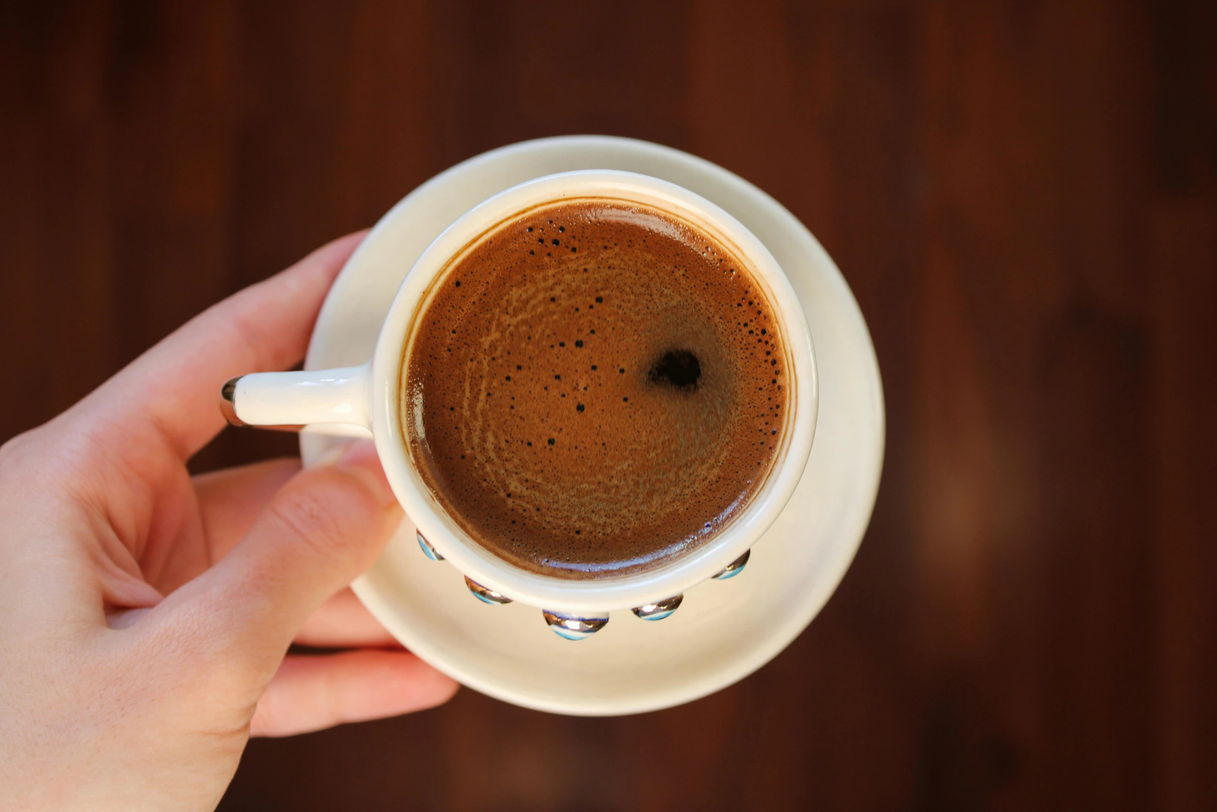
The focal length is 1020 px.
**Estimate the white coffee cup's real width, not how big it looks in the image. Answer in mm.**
69 mm

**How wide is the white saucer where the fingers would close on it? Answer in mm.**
105 mm

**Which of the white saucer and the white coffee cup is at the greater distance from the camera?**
the white saucer

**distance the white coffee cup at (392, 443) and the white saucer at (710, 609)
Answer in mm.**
67 mm

